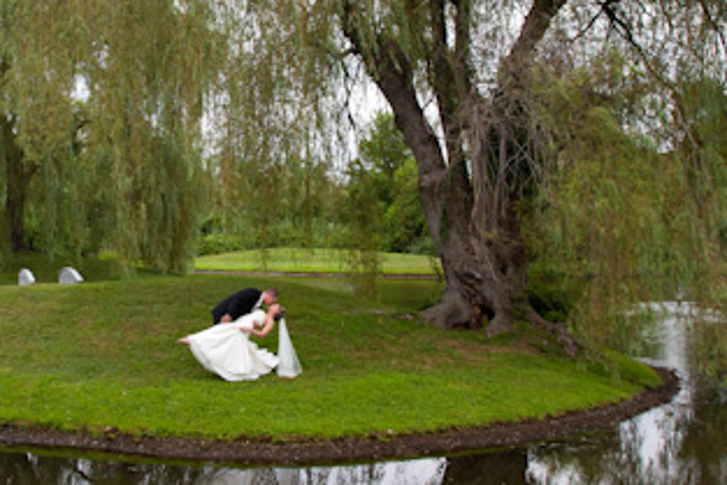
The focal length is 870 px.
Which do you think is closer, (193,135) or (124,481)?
(124,481)

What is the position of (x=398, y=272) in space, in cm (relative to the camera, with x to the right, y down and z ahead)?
(154, 138, 4132)

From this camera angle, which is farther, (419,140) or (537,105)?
(419,140)

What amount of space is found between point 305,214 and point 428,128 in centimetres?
248

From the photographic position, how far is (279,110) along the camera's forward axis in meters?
11.6

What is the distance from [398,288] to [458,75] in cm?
1983

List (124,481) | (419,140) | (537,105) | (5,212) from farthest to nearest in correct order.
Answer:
(5,212)
(419,140)
(537,105)
(124,481)

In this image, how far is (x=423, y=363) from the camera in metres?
13.0

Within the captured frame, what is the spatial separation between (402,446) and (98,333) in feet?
19.0

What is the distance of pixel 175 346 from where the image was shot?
13.0 meters

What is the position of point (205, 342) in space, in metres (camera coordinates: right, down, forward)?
(-2.14, 1.35, 11.68)

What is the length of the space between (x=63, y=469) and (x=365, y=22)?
685 cm

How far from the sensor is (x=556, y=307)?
16.5 metres

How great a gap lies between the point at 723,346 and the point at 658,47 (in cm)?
435

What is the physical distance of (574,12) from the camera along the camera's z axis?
1339cm

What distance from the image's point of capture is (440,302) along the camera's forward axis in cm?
1598

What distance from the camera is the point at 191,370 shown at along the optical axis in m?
12.1

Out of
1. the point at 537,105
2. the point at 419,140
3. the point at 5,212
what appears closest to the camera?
the point at 537,105

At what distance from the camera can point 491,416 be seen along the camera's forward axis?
11.3 meters

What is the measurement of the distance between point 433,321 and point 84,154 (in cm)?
1208

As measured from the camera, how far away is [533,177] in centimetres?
1250

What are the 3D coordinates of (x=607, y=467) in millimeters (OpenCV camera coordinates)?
(2581, 2412, 9964)

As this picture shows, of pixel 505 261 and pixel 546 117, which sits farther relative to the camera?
pixel 505 261
